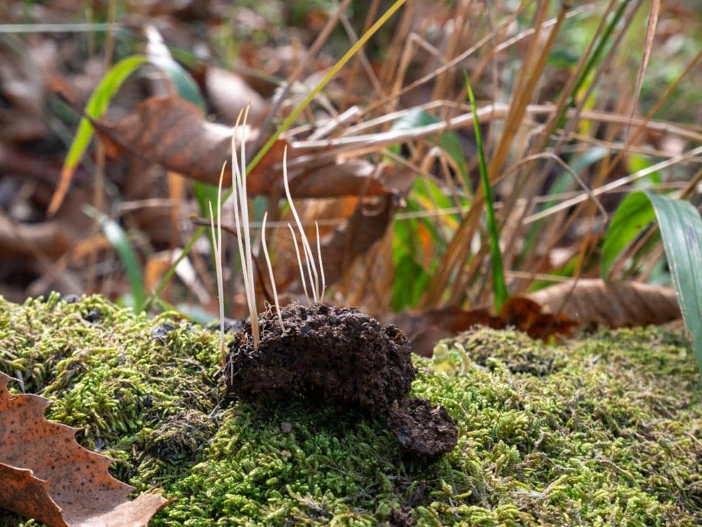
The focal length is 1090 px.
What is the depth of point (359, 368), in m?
0.258
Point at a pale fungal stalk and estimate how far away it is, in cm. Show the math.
Position in the image: (244, 230)
Opposite edges: (238, 114), (256, 348)
Size in pixels = √((256 − 238)² + (348 − 114)²) = 235 px
Physical size ≈ 5.6 cm
Distance = focal length × physical size / size in pixels = 1090 × 5.6 / 235 = 26.0 cm
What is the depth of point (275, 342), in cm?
26.5
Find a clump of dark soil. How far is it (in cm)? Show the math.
Position in the image: (338, 371)
Opposite edges: (236, 333), (455, 426)
Size in pixels = √((455 − 236)² + (426 − 333)²) = 238 px
Physical size ≈ 5.7 cm
Distance = focal length × physical size / size in pixels = 1090 × 5.7 / 238 = 26.1 cm
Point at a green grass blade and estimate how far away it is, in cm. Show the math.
Position in the image: (489, 208)
Opposite edges: (466, 73), (500, 309)
Size in pixels = √((500 − 466)² + (309 − 73)²) = 238 px
Physical size ≈ 7.8 cm
Distance = focal length × physical size / size in pixels = 1090 × 7.8 / 238 = 35.7 cm
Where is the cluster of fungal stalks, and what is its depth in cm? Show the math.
Position in the image: (245, 239)
Opposite edges: (240, 112), (284, 330)
Size in pixels = √((284 − 240)² + (330 − 112)²) = 222 px
Physical size ≈ 5.4 cm
Distance = focal length × physical size / size in pixels = 1090 × 5.4 / 222 = 26.5 cm
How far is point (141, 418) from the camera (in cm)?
26.3
